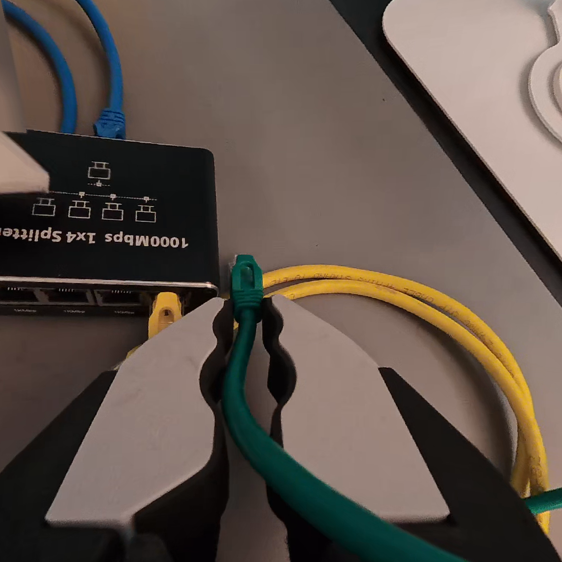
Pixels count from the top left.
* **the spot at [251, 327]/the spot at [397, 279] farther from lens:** The spot at [397, 279].
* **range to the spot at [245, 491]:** 13.7 centimeters.
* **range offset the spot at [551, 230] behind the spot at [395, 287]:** 2.9 centimeters.
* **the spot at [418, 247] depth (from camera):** 19.3 centimeters.
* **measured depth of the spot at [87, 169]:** 14.7 centimeters.
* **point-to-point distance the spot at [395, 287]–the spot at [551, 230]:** 8.9 centimeters.
